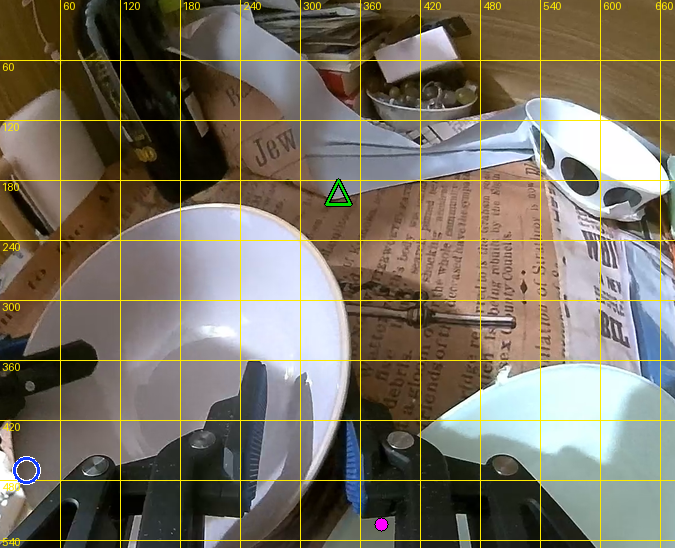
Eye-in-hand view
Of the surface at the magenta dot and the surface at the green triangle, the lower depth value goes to the surface at the magenta dot.
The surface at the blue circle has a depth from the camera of 87mm.
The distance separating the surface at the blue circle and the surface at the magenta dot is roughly 150mm.
